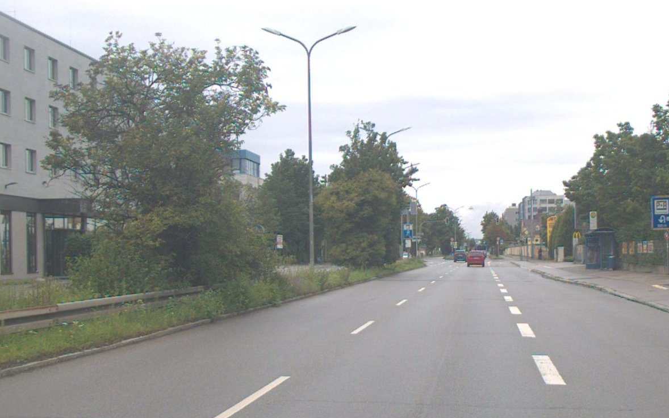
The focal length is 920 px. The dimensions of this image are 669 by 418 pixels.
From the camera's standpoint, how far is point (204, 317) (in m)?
18.7

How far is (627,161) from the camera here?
5442cm

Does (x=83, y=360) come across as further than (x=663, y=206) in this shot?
No

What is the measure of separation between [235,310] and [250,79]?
16.4 feet

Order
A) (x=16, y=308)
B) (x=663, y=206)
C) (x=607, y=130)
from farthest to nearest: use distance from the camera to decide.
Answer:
(x=607, y=130) > (x=663, y=206) > (x=16, y=308)

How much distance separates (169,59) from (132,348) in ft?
26.2

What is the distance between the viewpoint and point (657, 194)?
4762cm

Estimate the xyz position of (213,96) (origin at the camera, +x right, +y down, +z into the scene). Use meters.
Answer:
(-2.62, -2.32, 20.34)

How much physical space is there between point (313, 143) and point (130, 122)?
18526mm

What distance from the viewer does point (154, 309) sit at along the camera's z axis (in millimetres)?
17320

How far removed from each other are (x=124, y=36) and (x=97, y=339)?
901cm

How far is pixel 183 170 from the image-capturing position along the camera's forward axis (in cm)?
2033

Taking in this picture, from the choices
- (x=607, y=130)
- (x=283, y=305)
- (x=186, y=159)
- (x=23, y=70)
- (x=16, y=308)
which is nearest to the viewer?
(x=16, y=308)

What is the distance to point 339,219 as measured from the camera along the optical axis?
172 feet

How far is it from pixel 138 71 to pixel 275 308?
6.83 metres

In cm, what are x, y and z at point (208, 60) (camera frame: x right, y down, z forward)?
(-285, -320, 2126)

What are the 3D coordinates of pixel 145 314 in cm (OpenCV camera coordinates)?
(-335, 180, 1651)

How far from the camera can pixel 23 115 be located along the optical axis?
59.5m

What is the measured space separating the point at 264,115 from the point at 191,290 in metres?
4.03

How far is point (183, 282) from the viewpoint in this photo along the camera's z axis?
20.3 meters

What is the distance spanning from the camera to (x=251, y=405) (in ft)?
29.9

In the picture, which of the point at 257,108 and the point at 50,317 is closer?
the point at 50,317

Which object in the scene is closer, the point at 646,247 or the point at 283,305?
the point at 283,305
